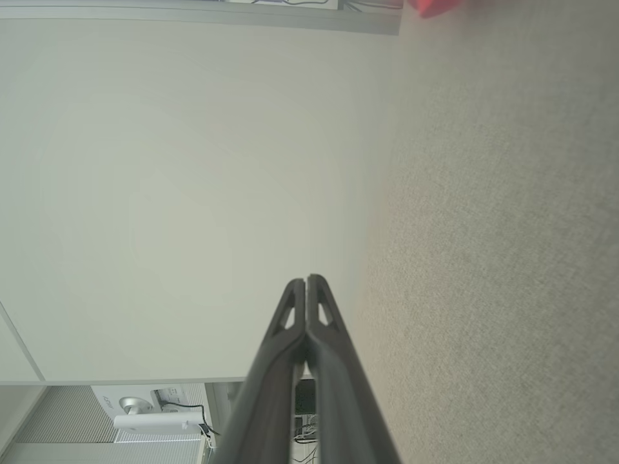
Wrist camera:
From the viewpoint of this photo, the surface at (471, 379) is 7.4 in away.
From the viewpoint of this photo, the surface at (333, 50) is 25.2 in away.
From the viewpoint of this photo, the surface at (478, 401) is 7.0 in away.
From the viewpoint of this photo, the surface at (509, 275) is 6.5 in away.
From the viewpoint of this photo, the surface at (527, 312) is 6.0 in away.
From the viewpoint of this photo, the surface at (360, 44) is 25.2 in away.
